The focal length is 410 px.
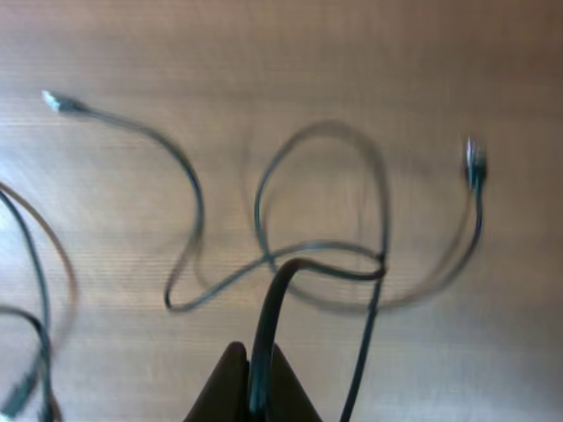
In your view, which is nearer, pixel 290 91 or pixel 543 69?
pixel 290 91

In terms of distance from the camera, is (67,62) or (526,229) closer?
(67,62)

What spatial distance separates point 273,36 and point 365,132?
98 millimetres

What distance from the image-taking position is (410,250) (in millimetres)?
310

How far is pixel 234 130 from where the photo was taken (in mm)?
294

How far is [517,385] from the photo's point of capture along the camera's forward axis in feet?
1.05

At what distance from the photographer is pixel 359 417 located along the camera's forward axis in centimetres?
30.6

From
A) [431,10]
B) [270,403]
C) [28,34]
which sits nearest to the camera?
[270,403]

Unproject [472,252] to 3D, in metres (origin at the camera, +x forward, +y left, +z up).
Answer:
(0.315, -0.144, -0.031)

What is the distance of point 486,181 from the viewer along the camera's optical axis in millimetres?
316

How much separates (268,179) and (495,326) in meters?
0.21

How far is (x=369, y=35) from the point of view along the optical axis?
0.30 metres

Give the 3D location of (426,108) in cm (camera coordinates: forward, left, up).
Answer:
(31.0, -10.8, 7.7)

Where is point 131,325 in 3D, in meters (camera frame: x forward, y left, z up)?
(0.286, 0.109, -0.083)

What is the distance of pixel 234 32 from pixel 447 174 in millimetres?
191

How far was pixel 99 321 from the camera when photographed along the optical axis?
284 mm

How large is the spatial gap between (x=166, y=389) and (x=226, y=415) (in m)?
0.26

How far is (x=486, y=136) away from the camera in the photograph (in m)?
0.32

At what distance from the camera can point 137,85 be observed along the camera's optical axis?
0.29m

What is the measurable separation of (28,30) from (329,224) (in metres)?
0.26

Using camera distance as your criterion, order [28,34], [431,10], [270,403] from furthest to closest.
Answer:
[431,10] → [28,34] → [270,403]

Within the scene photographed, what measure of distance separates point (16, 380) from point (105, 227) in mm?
128
